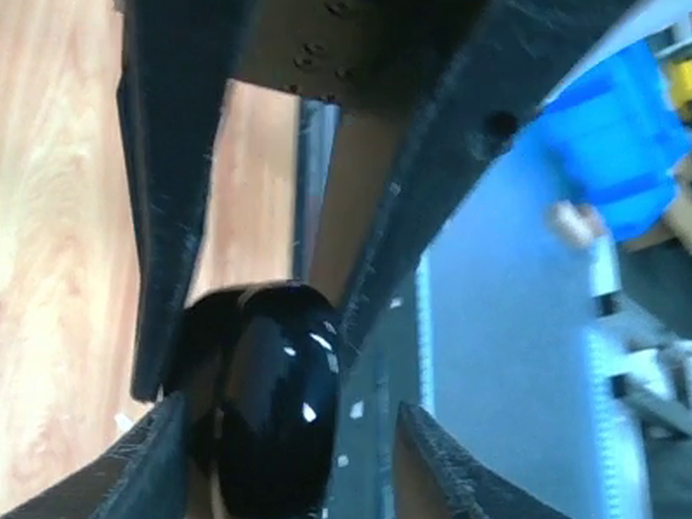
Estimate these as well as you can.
How far apart, point to point, are the surface at (545, 26) and the surface at (299, 407)? A rough figure will do.
Straight line: 7 cm.

The surface at (290, 26) farther than the surface at (453, 16) by? A rough figure will do.
By about 2 cm.

Work out how far the glossy black charging case seen at (259, 426) is from the camera's viewpoint. A rough figure will do.
13 cm or so.

